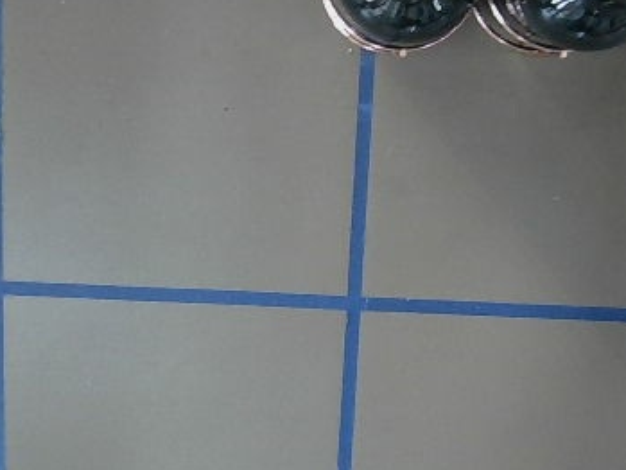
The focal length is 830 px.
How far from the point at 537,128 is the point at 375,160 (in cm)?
11.1

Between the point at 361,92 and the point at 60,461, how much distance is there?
0.34 metres

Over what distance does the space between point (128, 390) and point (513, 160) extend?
1.019 ft

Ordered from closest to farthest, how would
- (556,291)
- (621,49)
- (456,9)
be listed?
(456,9) → (621,49) → (556,291)

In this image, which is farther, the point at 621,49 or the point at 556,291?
the point at 556,291

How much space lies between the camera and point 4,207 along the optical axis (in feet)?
1.89

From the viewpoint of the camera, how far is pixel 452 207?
1.833 feet

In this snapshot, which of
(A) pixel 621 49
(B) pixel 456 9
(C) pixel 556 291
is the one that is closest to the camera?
(B) pixel 456 9

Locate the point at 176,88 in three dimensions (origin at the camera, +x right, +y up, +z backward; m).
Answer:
(-0.090, 0.097, -0.552)

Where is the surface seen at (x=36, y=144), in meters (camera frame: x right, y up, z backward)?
(-0.183, 0.061, -0.565)

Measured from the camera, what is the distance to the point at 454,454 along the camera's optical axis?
59.5 cm

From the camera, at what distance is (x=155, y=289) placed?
581mm

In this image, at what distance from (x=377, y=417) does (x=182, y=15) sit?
30.6 cm

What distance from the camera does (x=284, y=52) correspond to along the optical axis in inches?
21.40

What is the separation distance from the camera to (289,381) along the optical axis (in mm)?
590

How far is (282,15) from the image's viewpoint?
1.767ft

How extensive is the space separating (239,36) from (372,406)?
0.27m

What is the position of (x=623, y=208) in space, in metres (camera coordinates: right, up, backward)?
(0.212, 0.017, -0.553)

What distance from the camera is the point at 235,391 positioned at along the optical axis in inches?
23.36

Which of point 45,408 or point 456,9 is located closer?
point 456,9

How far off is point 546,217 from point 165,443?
31.0 centimetres

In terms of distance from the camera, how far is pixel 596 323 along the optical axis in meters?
0.57

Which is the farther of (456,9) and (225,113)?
(225,113)
